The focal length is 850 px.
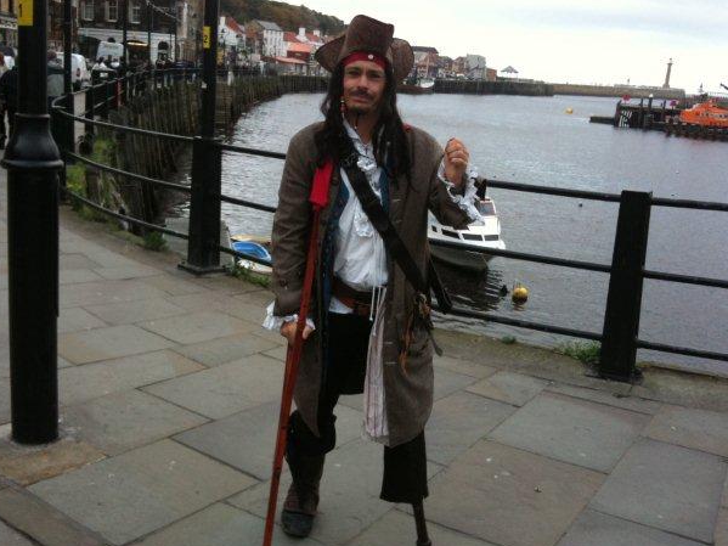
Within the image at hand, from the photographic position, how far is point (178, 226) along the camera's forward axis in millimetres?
14142

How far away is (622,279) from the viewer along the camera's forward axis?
504cm

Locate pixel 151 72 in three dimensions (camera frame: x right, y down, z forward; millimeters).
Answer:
(-6952, -6555, 27761)

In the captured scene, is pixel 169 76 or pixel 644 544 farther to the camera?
pixel 169 76

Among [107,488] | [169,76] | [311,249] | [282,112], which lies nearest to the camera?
[311,249]

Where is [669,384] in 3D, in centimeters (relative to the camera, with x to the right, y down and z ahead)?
(182, 67, 510)

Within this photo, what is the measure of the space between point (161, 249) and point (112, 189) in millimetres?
5571

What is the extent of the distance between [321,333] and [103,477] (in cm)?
124

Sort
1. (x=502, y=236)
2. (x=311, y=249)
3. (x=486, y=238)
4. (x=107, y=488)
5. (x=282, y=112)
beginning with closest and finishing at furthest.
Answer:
(x=311, y=249)
(x=107, y=488)
(x=486, y=238)
(x=502, y=236)
(x=282, y=112)

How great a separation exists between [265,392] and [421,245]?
192 cm

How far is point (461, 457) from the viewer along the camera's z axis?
3.84 metres

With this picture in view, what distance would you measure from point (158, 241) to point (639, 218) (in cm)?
450

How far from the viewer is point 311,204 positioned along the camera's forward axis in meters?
2.84

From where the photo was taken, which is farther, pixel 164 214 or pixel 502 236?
pixel 502 236

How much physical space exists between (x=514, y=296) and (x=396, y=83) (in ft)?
55.9

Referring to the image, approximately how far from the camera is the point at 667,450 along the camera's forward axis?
4.08 meters

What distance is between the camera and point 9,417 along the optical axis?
3896 mm

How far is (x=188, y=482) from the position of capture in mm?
3428

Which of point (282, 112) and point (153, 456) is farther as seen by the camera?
point (282, 112)

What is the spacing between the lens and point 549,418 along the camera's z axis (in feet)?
14.5

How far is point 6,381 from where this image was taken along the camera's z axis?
4.33 m

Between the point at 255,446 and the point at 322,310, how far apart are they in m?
1.25

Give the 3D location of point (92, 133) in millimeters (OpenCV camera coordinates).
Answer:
(-4434, -2287, 13893)
